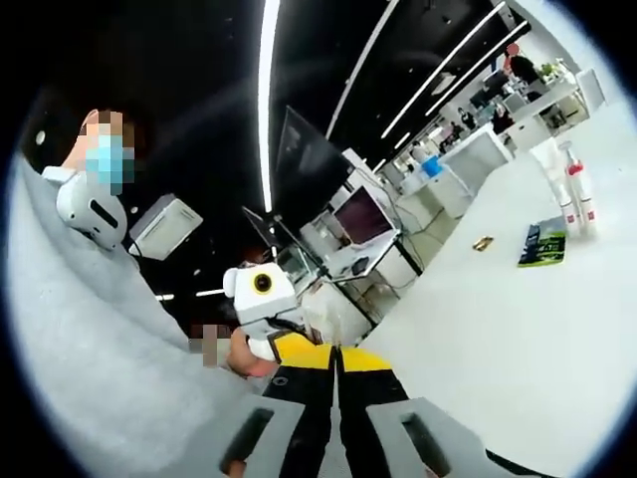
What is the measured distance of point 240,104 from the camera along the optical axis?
70.98 inches

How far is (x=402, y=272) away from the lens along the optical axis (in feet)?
6.981

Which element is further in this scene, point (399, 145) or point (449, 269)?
point (399, 145)

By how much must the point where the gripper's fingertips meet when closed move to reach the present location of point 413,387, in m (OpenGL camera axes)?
(0.131, -0.185, -0.162)

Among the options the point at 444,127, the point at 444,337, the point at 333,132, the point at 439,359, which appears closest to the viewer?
the point at 439,359

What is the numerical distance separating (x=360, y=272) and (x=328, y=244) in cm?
489.7

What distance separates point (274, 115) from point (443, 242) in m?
2.876

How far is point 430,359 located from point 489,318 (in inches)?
5.23

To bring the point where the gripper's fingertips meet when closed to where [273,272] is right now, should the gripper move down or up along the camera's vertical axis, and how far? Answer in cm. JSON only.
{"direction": "up", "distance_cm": 2.8}

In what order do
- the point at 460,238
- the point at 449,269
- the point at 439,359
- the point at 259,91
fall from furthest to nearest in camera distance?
the point at 259,91 > the point at 460,238 > the point at 449,269 > the point at 439,359

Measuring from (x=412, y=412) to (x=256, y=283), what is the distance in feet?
0.698

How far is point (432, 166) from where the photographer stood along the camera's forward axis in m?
2.639

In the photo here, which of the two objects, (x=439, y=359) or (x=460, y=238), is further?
(x=460, y=238)

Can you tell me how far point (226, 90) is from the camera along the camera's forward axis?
1502mm

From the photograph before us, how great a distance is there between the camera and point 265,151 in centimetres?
260.0

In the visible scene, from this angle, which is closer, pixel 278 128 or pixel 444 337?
pixel 444 337

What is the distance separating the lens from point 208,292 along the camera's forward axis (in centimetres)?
441.9

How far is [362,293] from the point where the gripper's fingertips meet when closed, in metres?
2.992

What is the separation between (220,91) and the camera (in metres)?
1.467

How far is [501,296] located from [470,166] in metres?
1.074

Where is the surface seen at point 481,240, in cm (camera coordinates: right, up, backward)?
(44.0, 2.7, -50.7)

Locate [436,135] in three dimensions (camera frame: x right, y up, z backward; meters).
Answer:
(2.826, 3.073, -4.579)

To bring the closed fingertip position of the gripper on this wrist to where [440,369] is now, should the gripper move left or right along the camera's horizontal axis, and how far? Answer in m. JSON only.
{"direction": "right", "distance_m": 0.174}

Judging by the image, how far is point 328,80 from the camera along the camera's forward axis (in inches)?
91.53

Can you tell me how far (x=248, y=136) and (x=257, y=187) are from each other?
125.7 cm

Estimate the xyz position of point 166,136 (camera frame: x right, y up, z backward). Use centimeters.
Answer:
(-171.1, 117.1, -143.8)

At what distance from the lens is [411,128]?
4835mm
